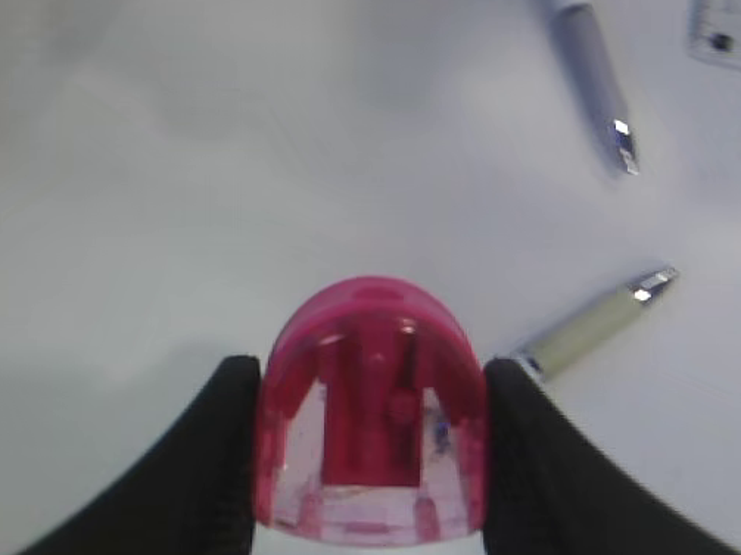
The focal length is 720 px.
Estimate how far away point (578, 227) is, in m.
0.24
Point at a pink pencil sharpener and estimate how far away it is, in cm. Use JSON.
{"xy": [371, 436], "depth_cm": 10.8}
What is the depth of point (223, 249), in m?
0.25
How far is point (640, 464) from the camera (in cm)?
23.0
